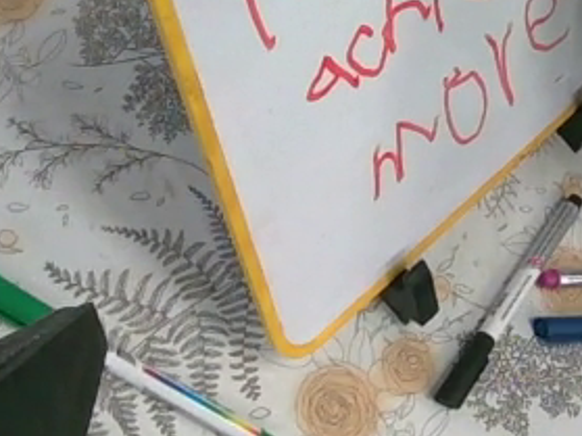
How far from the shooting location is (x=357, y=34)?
332 mm

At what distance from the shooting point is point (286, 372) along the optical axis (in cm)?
40.2

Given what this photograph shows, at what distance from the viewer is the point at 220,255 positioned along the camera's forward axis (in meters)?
0.410

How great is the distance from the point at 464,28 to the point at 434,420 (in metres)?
0.180

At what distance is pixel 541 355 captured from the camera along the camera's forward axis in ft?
1.454

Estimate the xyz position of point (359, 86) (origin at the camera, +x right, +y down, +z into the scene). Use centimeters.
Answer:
(2.7, -5.0, 34.4)

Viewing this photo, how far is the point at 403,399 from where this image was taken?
0.414 meters

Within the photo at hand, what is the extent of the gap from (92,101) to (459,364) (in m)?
0.208

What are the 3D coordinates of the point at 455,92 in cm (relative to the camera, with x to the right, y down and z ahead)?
(7.3, -5.5, 38.9)

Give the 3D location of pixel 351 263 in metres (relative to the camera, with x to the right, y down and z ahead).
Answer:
(0.027, 0.020, 0.385)

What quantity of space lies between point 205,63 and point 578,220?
0.872 feet

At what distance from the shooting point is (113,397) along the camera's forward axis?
37.7 centimetres

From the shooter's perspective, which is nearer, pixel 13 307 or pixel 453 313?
pixel 13 307

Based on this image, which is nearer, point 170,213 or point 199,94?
point 199,94

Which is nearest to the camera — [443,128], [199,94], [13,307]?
[199,94]

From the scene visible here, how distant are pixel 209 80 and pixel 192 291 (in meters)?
0.134

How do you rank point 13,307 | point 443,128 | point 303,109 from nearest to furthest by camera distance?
point 303,109 < point 13,307 < point 443,128

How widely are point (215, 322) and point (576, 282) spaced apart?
19.0cm

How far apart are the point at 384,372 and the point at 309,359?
0.121 ft

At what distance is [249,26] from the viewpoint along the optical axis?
29.6 centimetres

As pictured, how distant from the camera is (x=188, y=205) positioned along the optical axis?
1.354ft

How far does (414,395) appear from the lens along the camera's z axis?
1.364 feet
